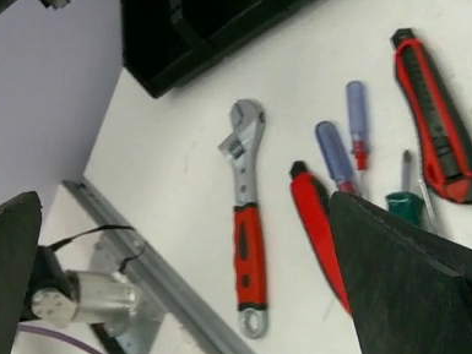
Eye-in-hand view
Q1. how far is the hand from the red utility knife at pixel (309, 192) at the finger tips
A1. That's about 322 millimetres.

Q2. how far r the fingers from the silver spanner at pixel (240, 145)
A2. roughly 397 millimetres

Q3. How far apart sideways are the gripper tips and the green screwdriver at pixel (405, 205), and in what direction?
A3. Maybe 170 millimetres to the right.

Q4. camera to the green screwdriver at pixel (405, 205) distance pls
A4. Its depth is about 369 millimetres.

